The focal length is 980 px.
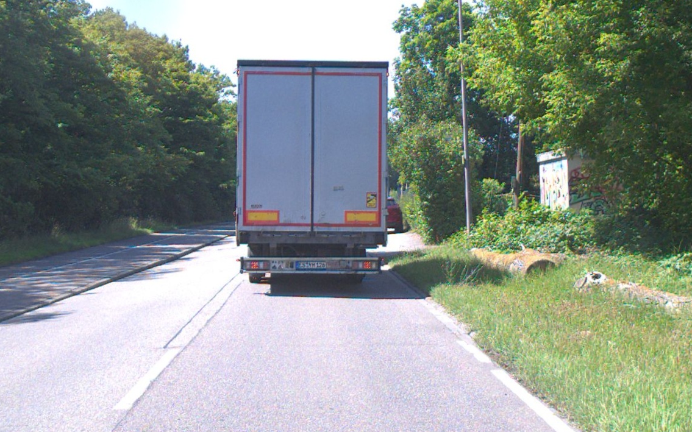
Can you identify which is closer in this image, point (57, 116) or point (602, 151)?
point (602, 151)

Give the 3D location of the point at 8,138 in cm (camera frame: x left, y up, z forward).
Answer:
(1261, 278, 3641)

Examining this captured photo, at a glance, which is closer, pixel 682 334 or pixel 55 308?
pixel 682 334

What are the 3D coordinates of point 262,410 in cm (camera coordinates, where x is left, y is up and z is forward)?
(62, -137, 726)

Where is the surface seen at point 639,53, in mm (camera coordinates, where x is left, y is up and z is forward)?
(-5212, 2754, 17584)

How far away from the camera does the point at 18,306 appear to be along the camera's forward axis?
1671 cm

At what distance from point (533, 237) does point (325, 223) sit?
517 centimetres

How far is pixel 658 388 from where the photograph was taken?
6423 millimetres

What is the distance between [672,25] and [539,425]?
13.4 m

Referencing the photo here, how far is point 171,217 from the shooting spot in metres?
72.5

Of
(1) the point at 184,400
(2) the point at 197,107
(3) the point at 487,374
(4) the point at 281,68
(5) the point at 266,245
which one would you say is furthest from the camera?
(2) the point at 197,107

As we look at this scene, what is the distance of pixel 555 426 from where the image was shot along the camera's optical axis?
21.9 feet

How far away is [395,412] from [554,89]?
1118 cm

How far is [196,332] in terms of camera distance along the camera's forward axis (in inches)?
458

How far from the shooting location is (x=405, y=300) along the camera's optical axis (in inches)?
621

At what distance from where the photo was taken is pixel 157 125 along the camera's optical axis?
58823 millimetres

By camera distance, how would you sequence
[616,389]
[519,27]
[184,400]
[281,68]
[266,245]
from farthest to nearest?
[519,27] > [266,245] > [281,68] > [184,400] > [616,389]

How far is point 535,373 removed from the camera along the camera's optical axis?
8295mm

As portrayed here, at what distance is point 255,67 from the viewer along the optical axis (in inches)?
632

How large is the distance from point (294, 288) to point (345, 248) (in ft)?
3.75

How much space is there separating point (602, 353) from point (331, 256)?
9.70 m

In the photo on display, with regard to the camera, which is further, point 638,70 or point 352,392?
point 638,70

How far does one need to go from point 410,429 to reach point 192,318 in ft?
22.7
